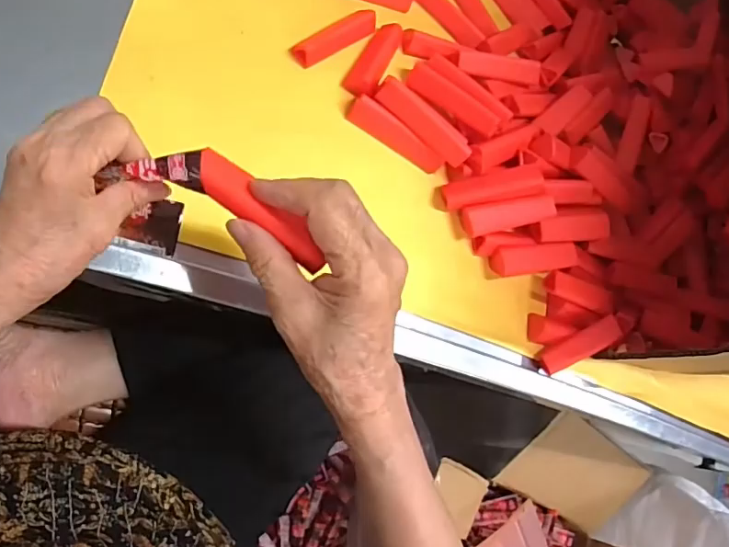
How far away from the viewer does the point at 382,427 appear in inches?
11.61

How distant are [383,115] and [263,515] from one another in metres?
0.346

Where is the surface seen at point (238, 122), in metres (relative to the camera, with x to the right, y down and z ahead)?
(-0.085, -0.111, 0.397)

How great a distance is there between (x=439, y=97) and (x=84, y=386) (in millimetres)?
383

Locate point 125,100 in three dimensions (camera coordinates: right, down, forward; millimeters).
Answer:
(-157, -125, 358)

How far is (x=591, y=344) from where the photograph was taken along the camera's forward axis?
0.498m

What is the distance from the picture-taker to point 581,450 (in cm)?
83.3

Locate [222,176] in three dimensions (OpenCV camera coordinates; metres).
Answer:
(-0.068, -0.049, 0.274)

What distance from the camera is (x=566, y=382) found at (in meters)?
0.501

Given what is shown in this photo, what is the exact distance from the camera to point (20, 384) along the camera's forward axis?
393 mm

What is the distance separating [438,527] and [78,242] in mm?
264

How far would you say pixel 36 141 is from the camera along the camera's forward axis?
22.5 centimetres

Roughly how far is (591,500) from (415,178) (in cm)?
69.2

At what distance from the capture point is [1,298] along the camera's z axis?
0.225 m

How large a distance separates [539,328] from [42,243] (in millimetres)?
401

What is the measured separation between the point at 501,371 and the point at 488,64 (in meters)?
0.264

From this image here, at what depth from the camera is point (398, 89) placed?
1.413 ft

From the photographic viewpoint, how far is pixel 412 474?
12.42 inches
